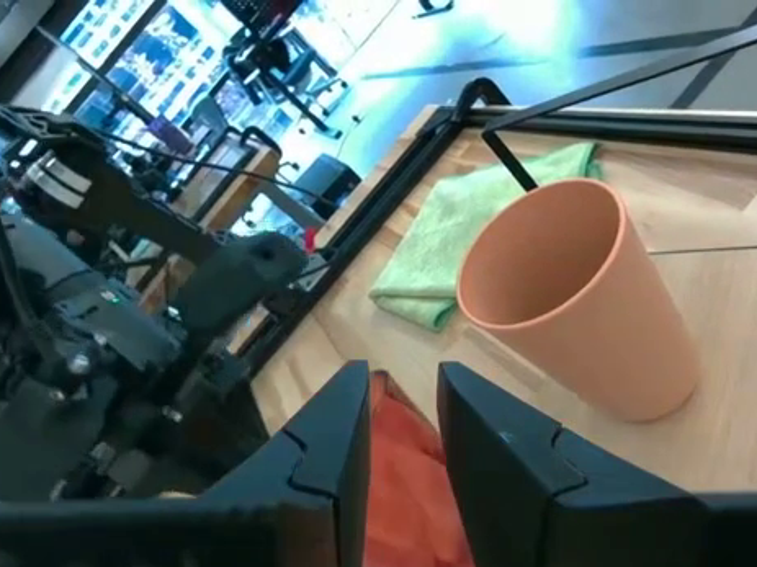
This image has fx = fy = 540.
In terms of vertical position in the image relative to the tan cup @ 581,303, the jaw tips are further down.
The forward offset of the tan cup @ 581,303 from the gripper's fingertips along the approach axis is 0.100 m.
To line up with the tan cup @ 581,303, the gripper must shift right.
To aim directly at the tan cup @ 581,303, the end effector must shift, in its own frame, down.
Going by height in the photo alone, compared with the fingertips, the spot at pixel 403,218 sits higher.
